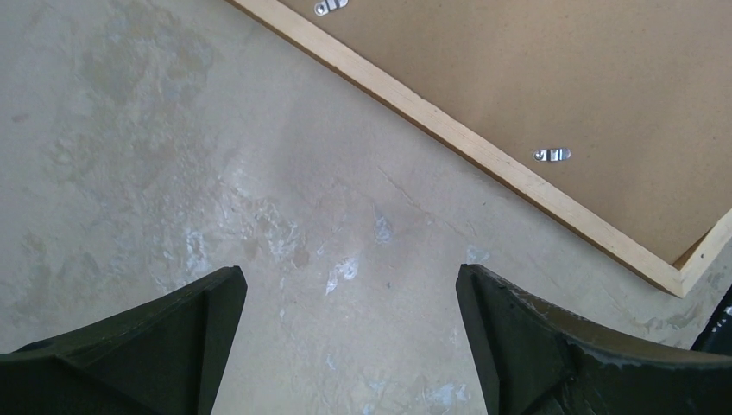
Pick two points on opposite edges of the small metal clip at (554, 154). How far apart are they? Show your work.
Real size ≈ 2.5 cm
Opposite edges: (533, 154), (570, 154)
Apparent size = 570 - 533 = 37 px
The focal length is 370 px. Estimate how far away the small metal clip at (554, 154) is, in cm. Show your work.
Distance = focal length · real size / apparent size = 370 · 2.5 / 37 = 25.0 cm
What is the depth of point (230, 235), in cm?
26.6
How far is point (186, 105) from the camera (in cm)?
25.5
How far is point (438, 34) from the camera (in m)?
0.250
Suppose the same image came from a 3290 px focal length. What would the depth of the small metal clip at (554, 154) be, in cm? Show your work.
Distance = focal length · real size / apparent size = 3290 · 2.5 / 37 = 222.3 cm
